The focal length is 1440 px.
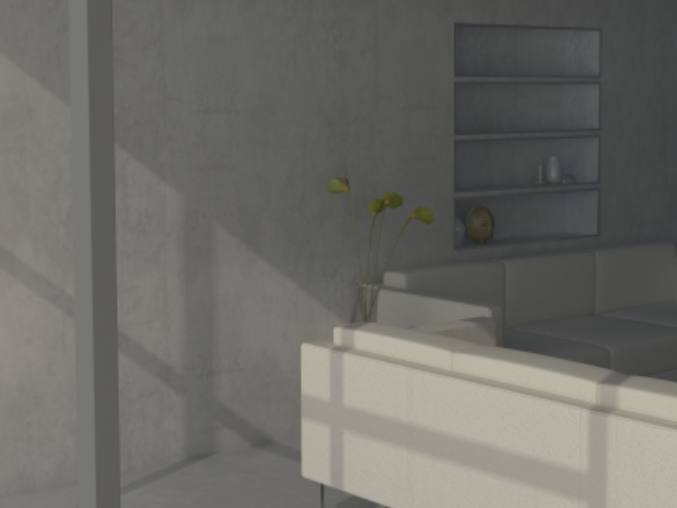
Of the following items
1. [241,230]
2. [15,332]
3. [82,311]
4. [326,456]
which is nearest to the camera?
[82,311]

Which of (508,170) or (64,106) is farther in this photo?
(508,170)

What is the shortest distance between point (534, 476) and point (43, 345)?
6.74 ft

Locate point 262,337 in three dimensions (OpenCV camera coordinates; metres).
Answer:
(-0.29, 0.33, 5.71)

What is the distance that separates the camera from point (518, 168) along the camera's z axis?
6.77 metres

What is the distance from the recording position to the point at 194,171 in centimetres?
545

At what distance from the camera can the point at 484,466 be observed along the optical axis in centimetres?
399

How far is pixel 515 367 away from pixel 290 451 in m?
1.85

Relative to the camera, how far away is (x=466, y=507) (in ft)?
13.3

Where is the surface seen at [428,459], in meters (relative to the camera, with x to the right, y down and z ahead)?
(0.26, 0.59, 4.18)

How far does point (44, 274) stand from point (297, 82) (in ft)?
4.15

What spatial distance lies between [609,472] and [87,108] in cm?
213

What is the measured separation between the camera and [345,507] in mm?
4888

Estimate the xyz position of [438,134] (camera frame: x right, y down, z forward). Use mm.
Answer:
(430, -513, 6163)

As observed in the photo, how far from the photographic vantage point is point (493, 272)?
6109 millimetres

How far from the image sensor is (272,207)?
224 inches

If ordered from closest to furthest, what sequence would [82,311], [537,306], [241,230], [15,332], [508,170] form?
[82,311] < [15,332] < [241,230] < [537,306] < [508,170]

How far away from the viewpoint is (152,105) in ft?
17.5

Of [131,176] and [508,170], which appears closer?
[131,176]

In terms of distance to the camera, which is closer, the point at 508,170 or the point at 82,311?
the point at 82,311

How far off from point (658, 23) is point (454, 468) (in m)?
3.57

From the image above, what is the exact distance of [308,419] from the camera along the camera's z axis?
4.65 m

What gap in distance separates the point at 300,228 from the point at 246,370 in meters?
0.59
